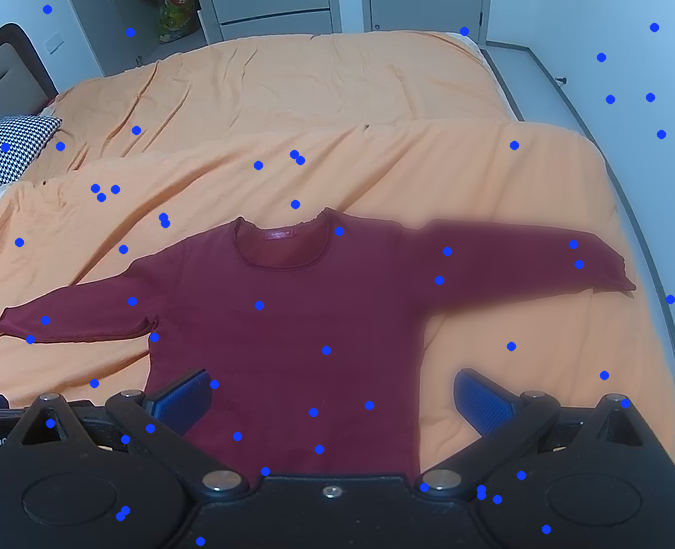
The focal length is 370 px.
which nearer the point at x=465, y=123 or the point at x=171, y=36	the point at x=465, y=123
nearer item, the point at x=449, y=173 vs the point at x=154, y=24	the point at x=449, y=173
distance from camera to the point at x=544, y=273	51 cm
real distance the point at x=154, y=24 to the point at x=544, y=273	338 cm
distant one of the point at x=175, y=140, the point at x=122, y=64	the point at x=122, y=64
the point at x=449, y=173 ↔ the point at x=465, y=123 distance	16 cm
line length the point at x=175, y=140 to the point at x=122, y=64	205 cm
